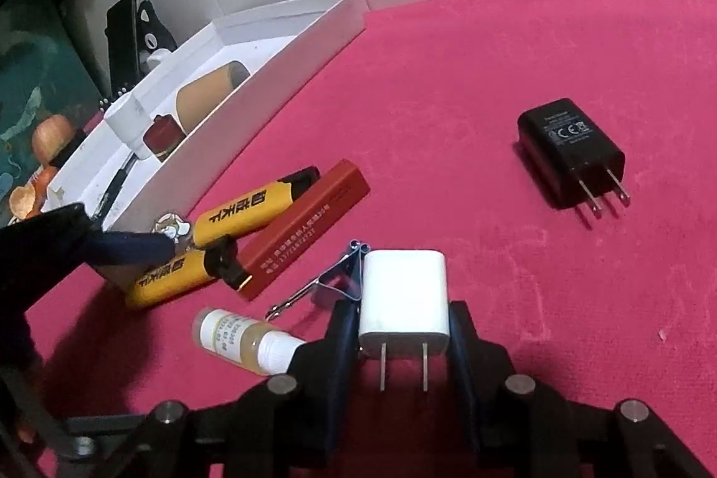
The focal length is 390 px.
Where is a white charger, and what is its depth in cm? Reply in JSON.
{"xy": [405, 303], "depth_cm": 11.1}
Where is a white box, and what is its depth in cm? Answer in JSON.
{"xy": [267, 33], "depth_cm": 38.7}
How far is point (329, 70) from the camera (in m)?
0.288
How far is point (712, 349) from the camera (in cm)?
8.8
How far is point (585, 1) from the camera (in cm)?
25.0
